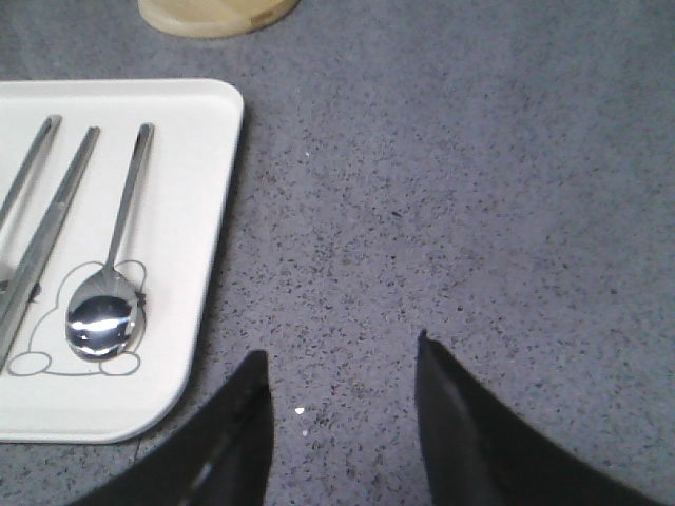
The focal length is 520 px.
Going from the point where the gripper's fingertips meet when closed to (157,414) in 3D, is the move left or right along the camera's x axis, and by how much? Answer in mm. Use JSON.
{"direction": "left", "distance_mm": 81}

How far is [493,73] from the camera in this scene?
0.410 metres

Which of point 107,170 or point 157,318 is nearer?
point 157,318

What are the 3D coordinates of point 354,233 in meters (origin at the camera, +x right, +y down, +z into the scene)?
(0.013, -0.004, 0.313)

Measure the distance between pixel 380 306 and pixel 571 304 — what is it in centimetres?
10.0

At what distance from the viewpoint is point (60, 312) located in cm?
28.6

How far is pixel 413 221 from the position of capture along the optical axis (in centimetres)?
31.7

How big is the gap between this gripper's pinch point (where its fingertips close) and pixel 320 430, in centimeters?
13.7

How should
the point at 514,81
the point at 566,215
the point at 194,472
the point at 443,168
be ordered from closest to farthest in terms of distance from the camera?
the point at 194,472 → the point at 566,215 → the point at 443,168 → the point at 514,81

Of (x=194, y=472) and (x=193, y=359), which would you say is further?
(x=193, y=359)

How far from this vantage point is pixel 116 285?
10.86 inches

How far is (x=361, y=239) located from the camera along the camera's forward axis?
309mm

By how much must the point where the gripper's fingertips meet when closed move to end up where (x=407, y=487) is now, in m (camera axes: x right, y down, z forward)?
(0.029, 0.074, 0.108)

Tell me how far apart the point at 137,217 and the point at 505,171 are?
23.8 centimetres

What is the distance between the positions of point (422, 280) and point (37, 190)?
10.11 inches

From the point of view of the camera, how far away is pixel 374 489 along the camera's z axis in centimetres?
22.4

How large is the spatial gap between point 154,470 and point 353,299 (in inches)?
8.51

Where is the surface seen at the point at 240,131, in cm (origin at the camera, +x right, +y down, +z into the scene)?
(-6.7, -7.9, 37.7)

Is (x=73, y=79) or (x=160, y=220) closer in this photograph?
(x=160, y=220)

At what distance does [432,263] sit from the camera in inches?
11.68

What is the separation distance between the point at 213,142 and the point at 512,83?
229mm

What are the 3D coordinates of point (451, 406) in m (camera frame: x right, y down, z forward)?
(0.019, 0.027, 0.085)

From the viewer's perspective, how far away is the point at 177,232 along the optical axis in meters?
0.317

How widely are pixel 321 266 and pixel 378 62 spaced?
20.8 centimetres

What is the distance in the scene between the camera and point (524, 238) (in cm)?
30.5

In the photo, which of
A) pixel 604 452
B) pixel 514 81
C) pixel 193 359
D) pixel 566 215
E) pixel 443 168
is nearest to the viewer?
pixel 604 452

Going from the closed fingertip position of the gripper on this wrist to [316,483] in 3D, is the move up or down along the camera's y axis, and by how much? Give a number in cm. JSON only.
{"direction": "down", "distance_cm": 7.3}
